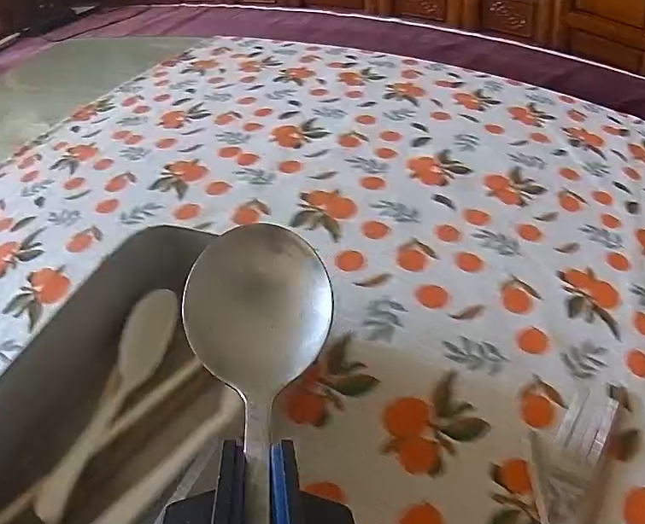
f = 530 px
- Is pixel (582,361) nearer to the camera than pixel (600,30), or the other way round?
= pixel (582,361)
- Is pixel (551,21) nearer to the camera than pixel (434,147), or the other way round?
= pixel (434,147)
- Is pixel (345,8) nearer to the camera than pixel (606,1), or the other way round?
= pixel (606,1)
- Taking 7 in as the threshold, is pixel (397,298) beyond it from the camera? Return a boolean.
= true
